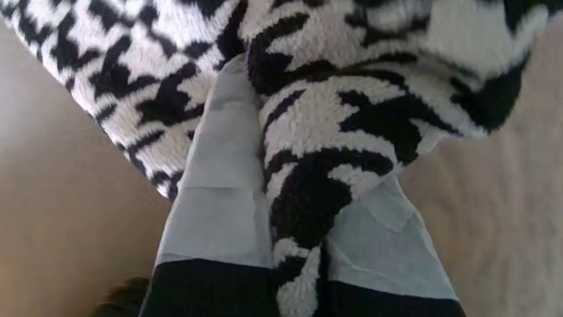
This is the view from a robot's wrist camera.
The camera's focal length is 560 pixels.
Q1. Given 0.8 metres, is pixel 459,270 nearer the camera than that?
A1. yes

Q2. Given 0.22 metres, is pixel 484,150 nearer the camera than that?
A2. no

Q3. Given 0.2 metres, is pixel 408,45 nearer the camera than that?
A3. yes

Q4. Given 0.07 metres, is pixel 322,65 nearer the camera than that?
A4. no

